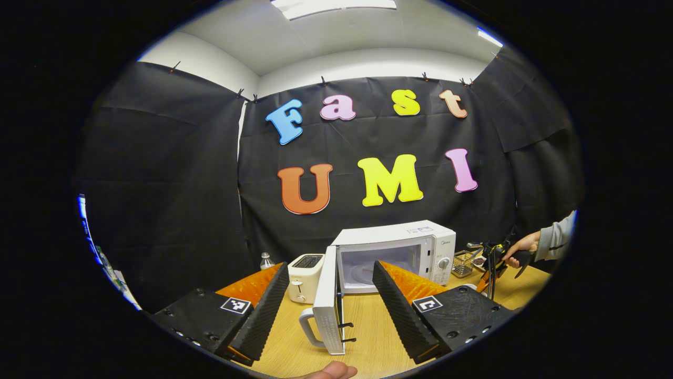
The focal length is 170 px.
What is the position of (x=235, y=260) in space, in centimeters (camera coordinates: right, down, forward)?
(-61.2, 48.0, 83.1)

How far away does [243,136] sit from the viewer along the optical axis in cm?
103.9

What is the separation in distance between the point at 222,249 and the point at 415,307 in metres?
1.044

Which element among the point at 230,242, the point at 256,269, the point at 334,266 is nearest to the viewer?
the point at 334,266

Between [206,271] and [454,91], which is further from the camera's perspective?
[454,91]

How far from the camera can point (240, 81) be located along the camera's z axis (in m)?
1.346

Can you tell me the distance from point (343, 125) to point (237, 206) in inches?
34.92

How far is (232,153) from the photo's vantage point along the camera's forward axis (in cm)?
93.7

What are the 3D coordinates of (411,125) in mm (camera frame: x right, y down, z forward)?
(490, -488, 914)

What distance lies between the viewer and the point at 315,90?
3.365 feet

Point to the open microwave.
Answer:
[395,253]

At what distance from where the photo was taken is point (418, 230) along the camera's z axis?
0.555 meters

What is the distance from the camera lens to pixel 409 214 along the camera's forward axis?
864 mm

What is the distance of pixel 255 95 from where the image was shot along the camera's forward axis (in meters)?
1.081

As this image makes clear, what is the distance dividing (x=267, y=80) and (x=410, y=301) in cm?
228.8

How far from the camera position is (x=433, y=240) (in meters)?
0.444

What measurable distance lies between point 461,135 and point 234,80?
2227 millimetres

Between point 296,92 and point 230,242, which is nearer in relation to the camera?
point 230,242
